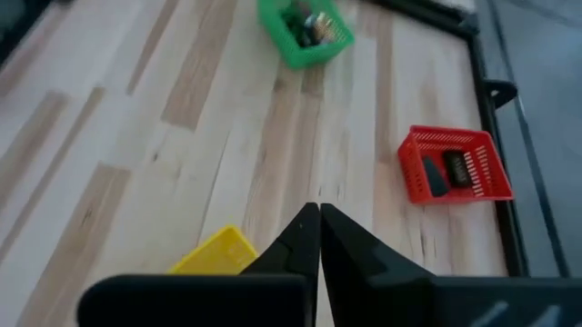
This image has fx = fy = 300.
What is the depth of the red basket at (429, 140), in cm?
46.1
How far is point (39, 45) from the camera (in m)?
0.373
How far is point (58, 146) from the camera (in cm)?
33.2
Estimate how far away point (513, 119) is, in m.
2.091
